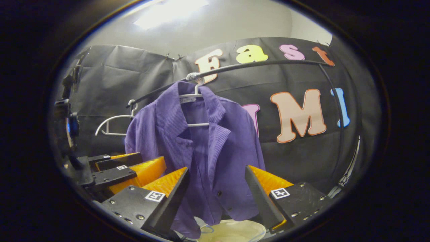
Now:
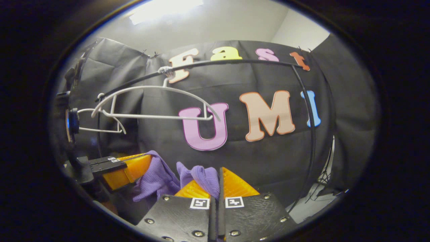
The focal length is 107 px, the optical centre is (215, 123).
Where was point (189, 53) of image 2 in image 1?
[214, 54]
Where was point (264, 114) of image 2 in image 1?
[296, 115]
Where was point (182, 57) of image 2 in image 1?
[207, 58]
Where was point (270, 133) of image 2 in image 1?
[302, 135]
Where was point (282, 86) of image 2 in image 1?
[312, 84]
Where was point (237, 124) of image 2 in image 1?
[268, 124]
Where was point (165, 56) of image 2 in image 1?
[190, 58]
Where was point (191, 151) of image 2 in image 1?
hidden
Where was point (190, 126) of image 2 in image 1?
hidden
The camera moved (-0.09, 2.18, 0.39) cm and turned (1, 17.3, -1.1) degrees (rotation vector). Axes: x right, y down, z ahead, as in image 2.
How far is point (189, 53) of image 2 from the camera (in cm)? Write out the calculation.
Same point in image 1: (214, 54)
Lens distortion: too large to triangulate
Depth by eye ≈ 68.6 cm
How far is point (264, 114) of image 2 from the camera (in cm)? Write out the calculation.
Same point in image 1: (296, 115)
Lens distortion: too large to triangulate
Depth by eye ≈ 56.7 cm
